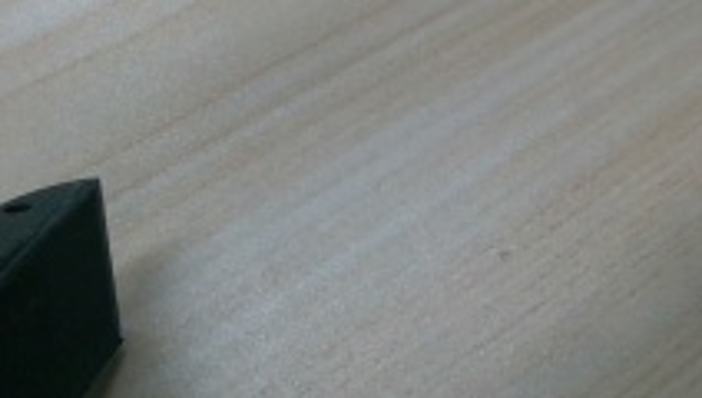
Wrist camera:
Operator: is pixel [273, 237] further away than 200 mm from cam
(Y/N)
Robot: N
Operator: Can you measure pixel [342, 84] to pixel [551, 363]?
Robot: approx. 54 mm
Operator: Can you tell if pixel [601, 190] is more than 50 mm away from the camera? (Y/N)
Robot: Y
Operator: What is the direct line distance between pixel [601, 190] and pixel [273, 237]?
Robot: approx. 51 mm
